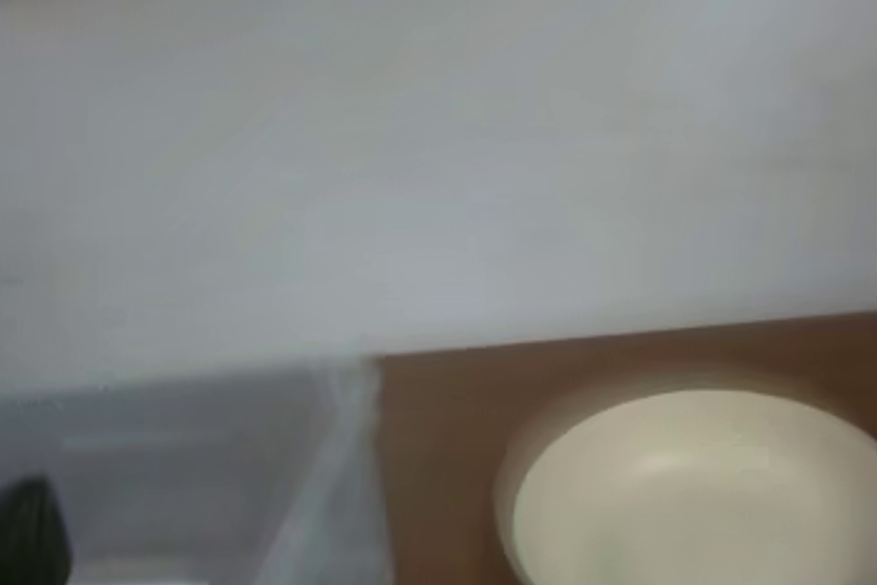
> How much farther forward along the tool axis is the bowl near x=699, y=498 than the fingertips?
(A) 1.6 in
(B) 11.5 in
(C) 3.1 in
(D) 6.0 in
B
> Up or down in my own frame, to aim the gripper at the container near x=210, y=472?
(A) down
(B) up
A
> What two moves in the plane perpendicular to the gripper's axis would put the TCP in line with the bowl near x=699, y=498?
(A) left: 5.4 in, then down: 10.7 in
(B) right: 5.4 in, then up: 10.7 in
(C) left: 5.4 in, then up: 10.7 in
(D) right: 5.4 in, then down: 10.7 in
D
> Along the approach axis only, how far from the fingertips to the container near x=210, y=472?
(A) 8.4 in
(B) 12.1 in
B
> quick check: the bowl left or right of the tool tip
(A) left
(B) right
B
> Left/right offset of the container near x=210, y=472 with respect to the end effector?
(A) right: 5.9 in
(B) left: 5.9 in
B
